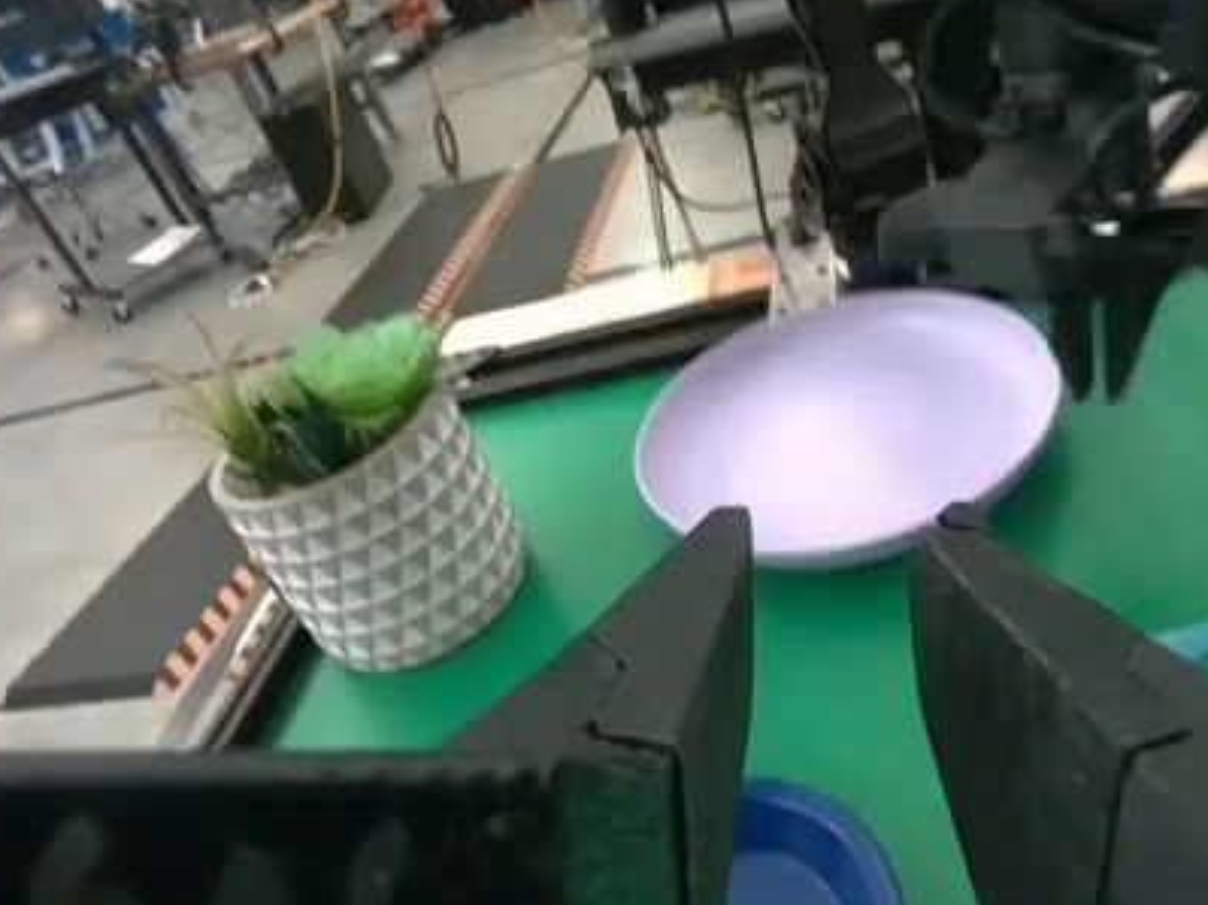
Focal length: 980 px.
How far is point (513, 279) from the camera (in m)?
3.191
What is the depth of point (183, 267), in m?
4.373
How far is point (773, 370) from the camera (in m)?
0.662
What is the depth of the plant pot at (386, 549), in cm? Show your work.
True size ~ 12.3 cm
Edge pixels: (276, 586), (491, 474)
Size in the image = sqrt((491 - 276)**2 + (586 - 474)**2) = 242 px
Distance from the camera = focal length * true size / size in the image = 980 * 12.3 / 242 = 49.8 cm
